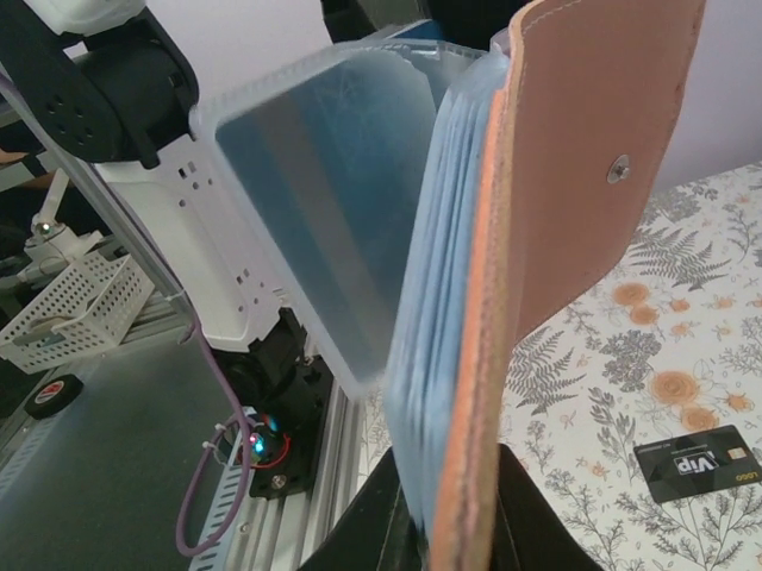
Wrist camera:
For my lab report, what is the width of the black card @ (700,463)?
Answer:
0.049 m or so.
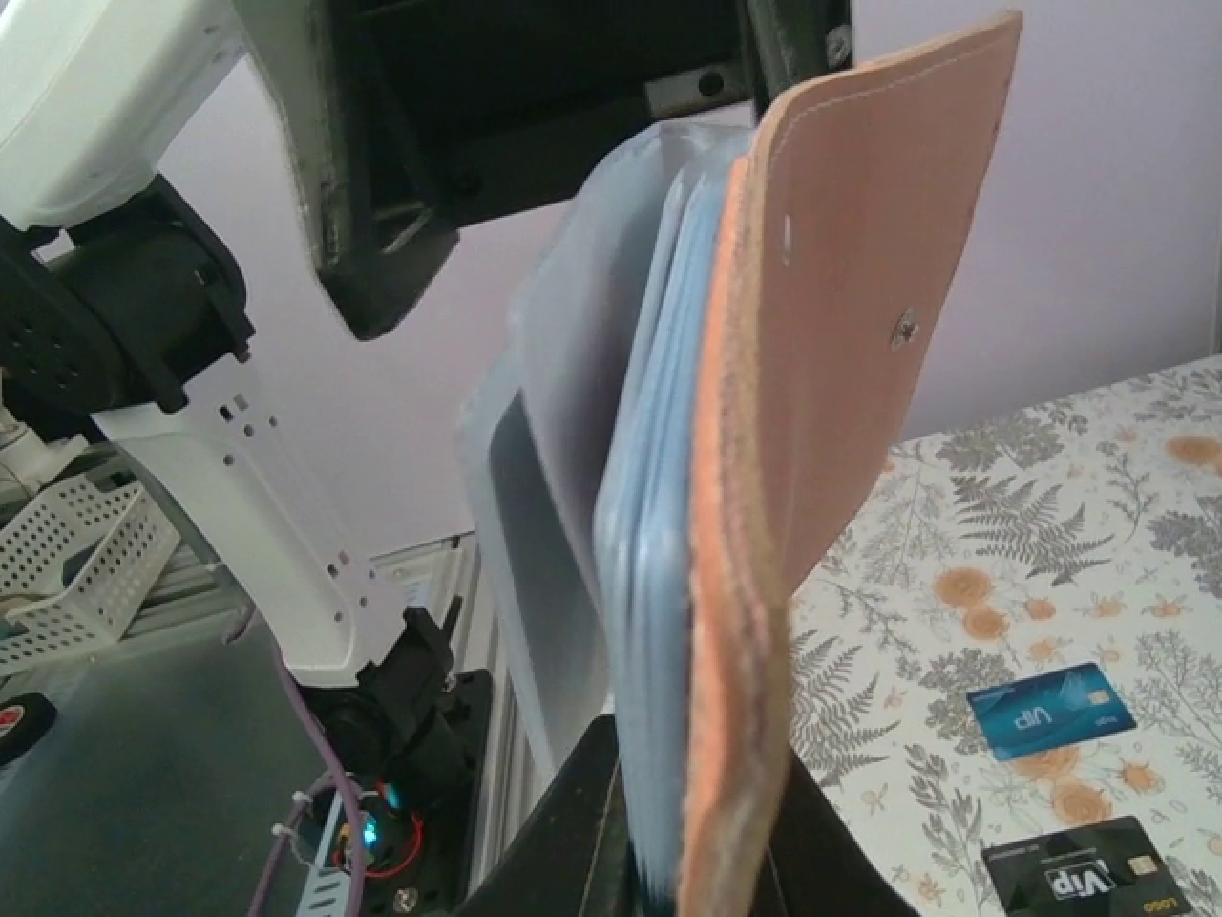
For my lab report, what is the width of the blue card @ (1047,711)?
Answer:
0.046 m or so.
